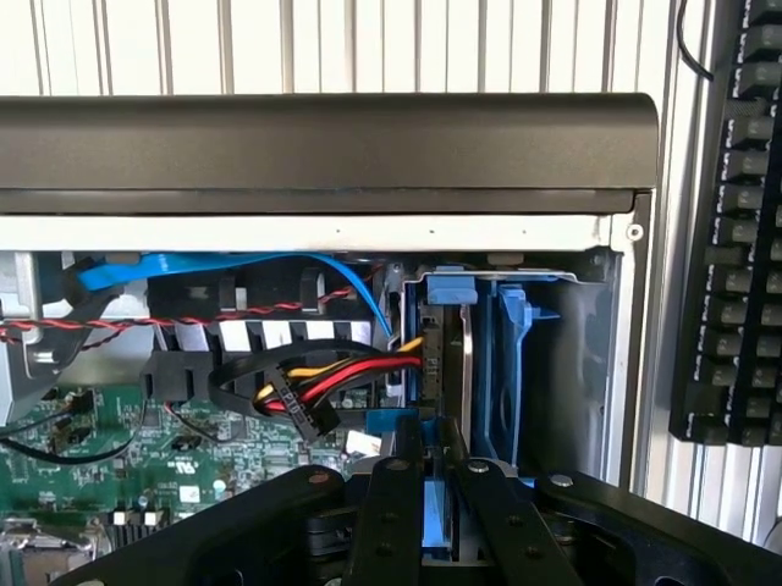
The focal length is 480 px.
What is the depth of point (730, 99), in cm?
27.9
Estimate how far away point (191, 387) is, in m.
0.24
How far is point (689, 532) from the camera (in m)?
0.08
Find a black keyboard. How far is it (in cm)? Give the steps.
Location: (726, 399)
Opposite edges: (725, 65), (725, 442)
Size in pixels = 442 − 65 = 377 px
Real size ≈ 22.9 cm
Depth = focal length × real size ÷ size in pixels = 480 × 22.9 ÷ 377 = 29.2 cm
